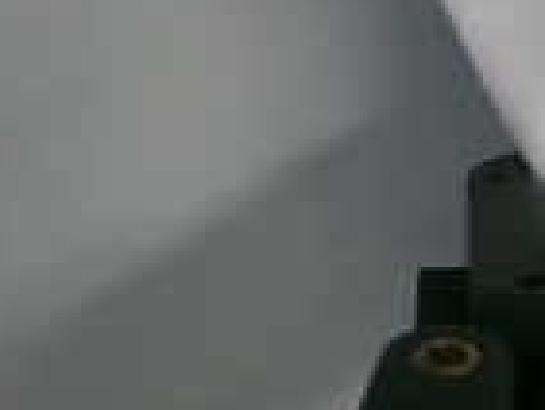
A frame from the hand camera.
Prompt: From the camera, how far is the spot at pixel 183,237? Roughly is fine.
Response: 5 inches.

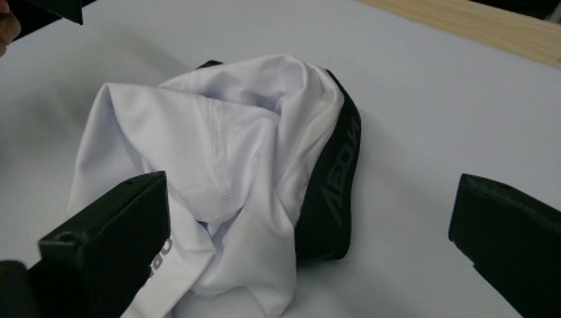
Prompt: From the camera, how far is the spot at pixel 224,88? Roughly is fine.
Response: 7 inches.

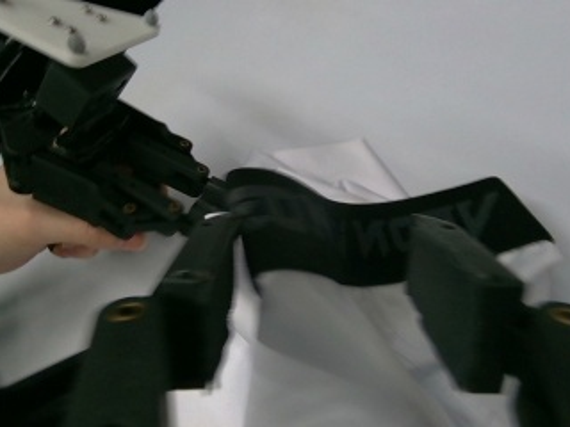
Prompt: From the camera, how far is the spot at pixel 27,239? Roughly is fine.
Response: 9 inches.

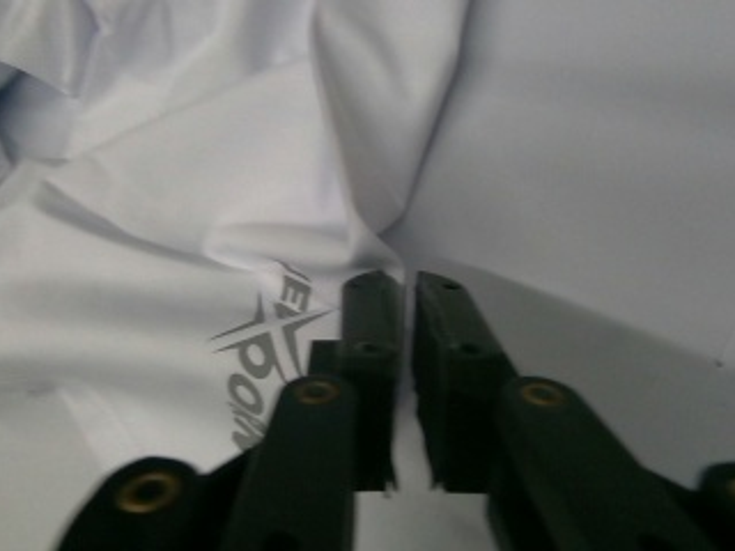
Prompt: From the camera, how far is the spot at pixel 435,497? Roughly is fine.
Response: 4 inches.

